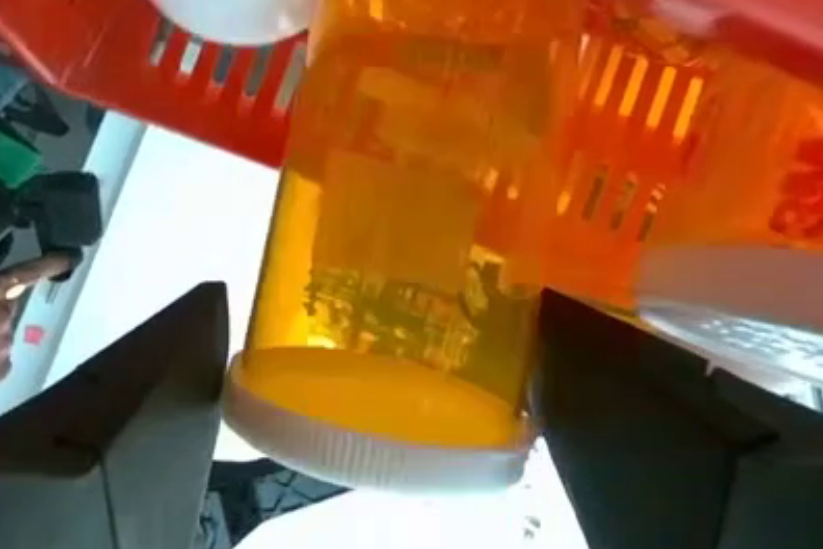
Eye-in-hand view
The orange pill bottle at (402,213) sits 2.5cm from the gripper's fingertips.
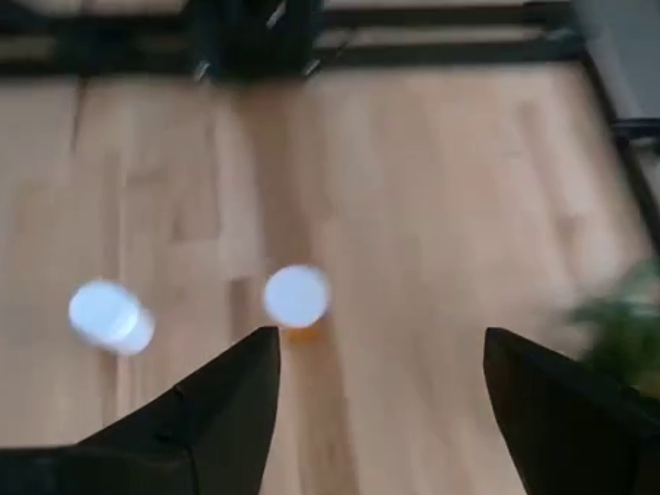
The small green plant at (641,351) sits 28.6cm from the gripper's fingertips.
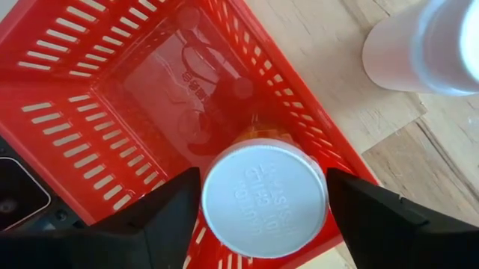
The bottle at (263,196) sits 2.0cm from the gripper's fingertips.
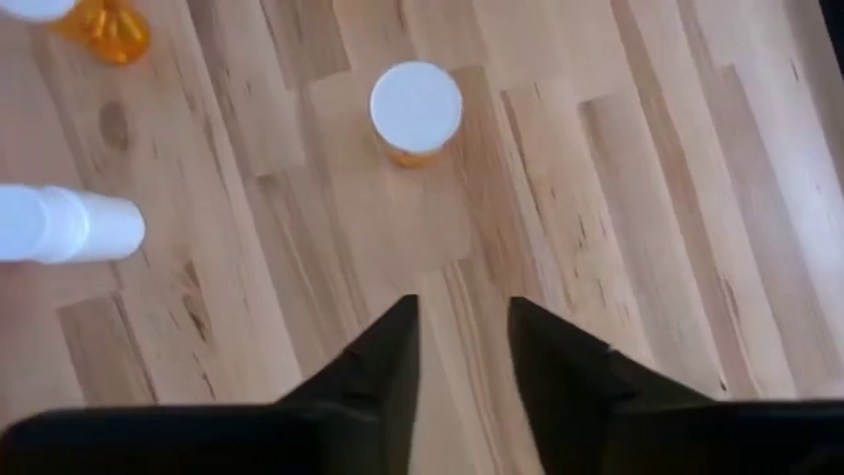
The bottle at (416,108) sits 13.2cm from the gripper's fingertips.
